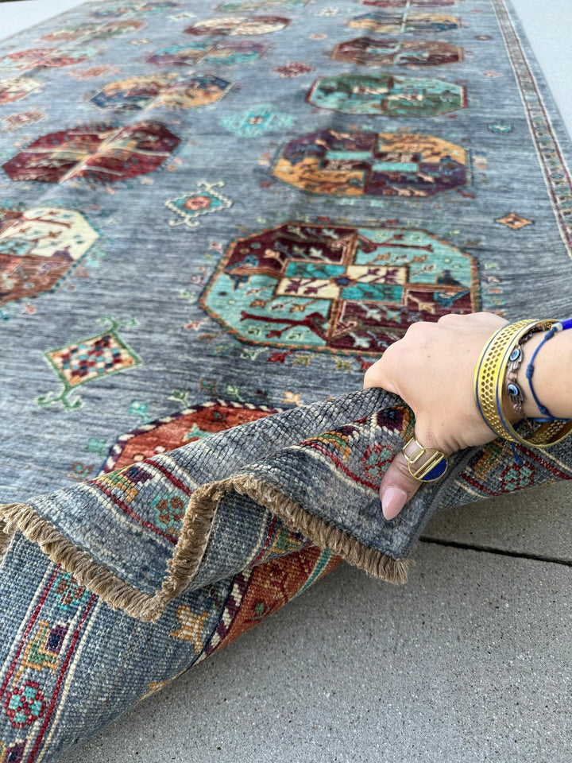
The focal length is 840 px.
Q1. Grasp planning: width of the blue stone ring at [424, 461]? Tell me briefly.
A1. Around 2.2 cm, I'd say.

